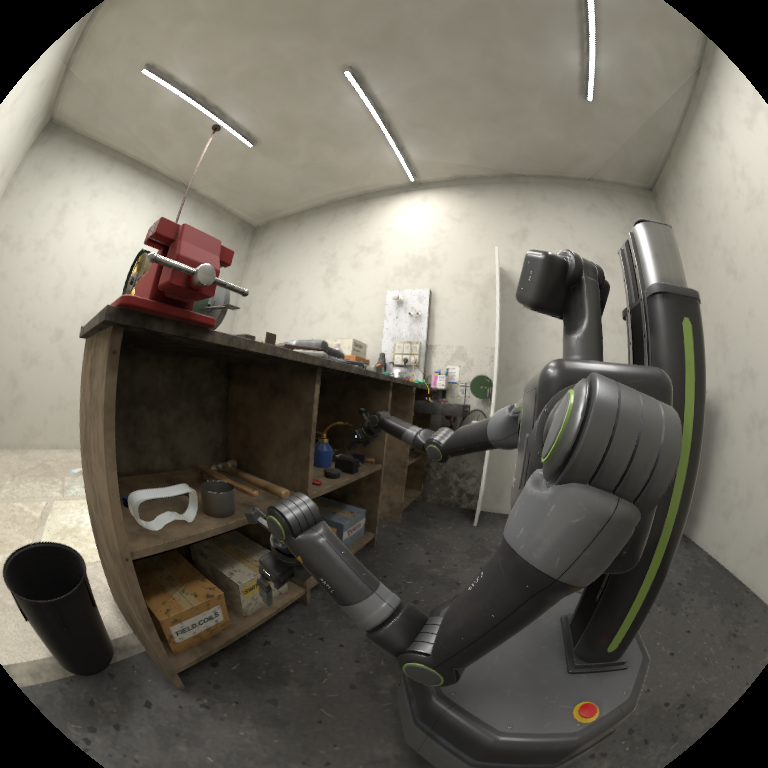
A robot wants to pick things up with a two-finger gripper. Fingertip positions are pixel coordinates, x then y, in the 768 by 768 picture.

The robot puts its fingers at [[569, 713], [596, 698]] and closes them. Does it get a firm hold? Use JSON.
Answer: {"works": false, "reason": "slips"}

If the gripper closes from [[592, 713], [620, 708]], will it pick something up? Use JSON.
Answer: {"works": false, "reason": "finger_hits_object"}

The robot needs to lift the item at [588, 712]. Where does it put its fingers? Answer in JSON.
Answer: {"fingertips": [[573, 713], [600, 708]]}

